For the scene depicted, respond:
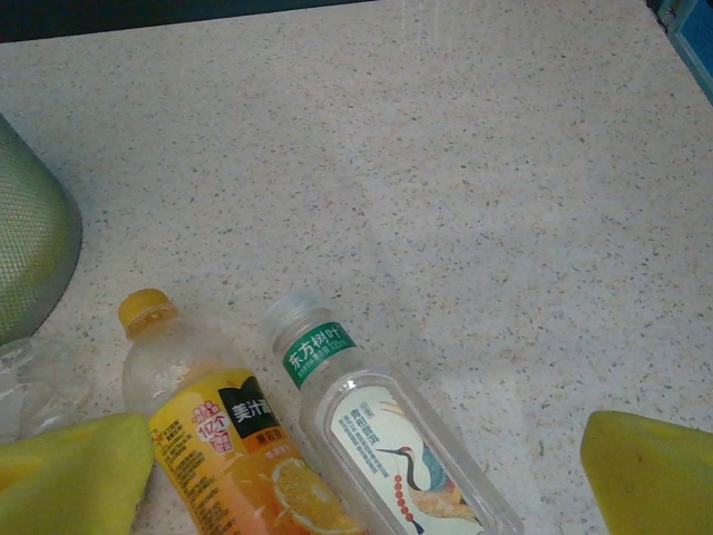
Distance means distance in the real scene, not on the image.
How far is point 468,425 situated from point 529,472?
0.039 m

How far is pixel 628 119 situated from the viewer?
352mm

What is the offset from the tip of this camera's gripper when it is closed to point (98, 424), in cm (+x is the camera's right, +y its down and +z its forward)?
(-5.1, -0.6, -1.1)

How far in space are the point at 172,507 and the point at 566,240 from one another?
11.78 inches

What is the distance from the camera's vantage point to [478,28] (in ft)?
1.393

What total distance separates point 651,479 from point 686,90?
0.412 metres

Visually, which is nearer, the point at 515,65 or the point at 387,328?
the point at 387,328

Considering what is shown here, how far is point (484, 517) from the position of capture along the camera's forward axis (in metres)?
0.177

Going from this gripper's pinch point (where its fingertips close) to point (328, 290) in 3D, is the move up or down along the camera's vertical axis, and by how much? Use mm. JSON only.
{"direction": "up", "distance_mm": 22}

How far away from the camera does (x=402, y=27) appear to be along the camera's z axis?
434 mm

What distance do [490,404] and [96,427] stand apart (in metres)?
0.220

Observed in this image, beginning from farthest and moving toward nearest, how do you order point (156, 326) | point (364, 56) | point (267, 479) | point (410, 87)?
point (364, 56) > point (410, 87) > point (156, 326) > point (267, 479)

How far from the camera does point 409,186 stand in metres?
0.336

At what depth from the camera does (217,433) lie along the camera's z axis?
0.201 meters

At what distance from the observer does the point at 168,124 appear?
1.293 ft

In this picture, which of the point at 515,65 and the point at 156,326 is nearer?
the point at 156,326

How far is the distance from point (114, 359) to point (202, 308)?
0.065 meters

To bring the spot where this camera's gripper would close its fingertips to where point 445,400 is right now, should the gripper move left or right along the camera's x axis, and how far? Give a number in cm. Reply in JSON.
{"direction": "right", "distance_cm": 5.0}

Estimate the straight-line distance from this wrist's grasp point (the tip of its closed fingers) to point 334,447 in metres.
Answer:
0.113

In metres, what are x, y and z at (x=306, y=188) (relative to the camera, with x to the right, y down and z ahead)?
(-0.040, -0.065, 0.344)

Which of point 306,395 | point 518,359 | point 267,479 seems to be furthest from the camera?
point 518,359

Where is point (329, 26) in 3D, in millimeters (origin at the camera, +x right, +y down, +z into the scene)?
(-30, -253, 445)

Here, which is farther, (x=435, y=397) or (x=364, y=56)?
(x=364, y=56)

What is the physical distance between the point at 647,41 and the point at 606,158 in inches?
6.15

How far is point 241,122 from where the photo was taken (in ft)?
1.270

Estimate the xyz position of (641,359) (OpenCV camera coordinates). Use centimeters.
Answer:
(17.0, 5.3, 26.0)

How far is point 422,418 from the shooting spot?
0.653 feet
